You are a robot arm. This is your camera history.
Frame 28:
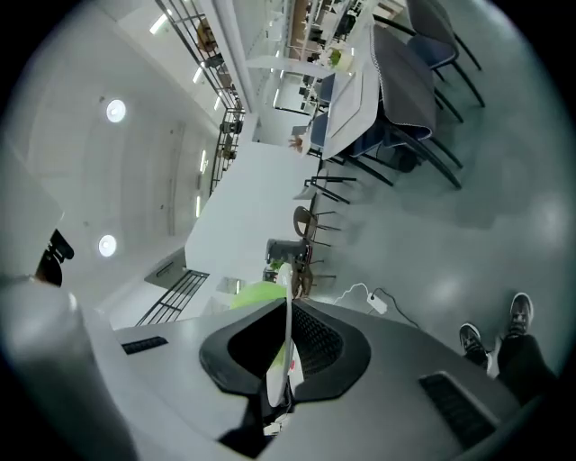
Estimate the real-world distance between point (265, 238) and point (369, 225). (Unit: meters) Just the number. 2.65
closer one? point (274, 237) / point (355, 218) point (355, 218)
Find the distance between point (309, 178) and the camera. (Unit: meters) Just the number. 3.26
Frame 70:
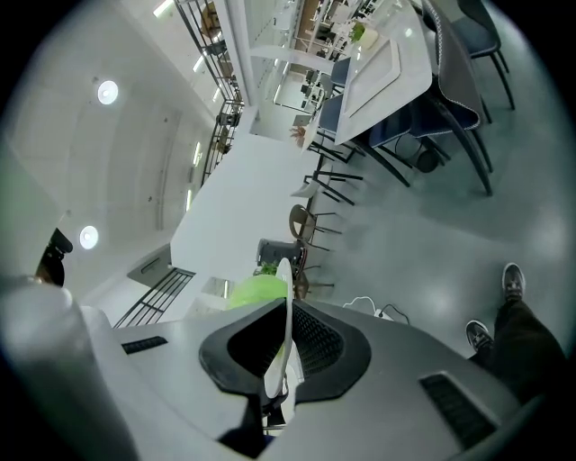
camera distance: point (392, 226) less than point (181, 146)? yes
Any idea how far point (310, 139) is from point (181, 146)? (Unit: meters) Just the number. 5.71
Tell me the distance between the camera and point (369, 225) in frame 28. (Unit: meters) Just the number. 1.35
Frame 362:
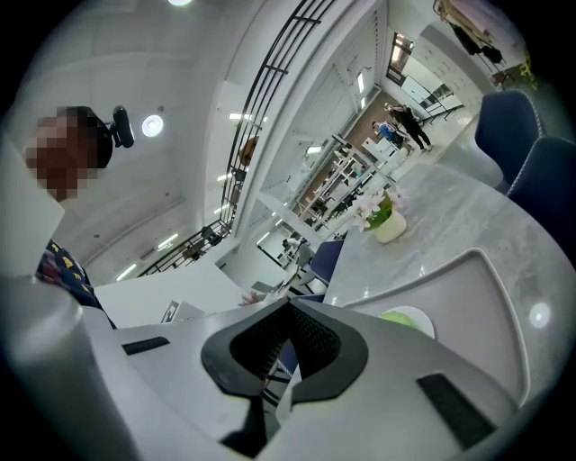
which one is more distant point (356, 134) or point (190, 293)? point (356, 134)
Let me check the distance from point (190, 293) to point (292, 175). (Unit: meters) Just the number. 3.15
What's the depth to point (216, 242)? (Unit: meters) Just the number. 4.63
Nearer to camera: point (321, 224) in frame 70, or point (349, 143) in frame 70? point (349, 143) in frame 70
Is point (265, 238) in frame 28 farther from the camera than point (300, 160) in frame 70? yes
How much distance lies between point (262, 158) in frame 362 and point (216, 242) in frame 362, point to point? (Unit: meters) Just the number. 3.45
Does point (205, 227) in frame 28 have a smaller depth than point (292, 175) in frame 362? no
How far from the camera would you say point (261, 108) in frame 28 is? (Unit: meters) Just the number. 3.91
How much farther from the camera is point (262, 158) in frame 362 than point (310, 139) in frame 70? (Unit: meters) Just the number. 1.32
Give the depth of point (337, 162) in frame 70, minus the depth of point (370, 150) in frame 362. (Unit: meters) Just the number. -1.95
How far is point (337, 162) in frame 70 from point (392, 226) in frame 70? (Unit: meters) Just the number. 1.72
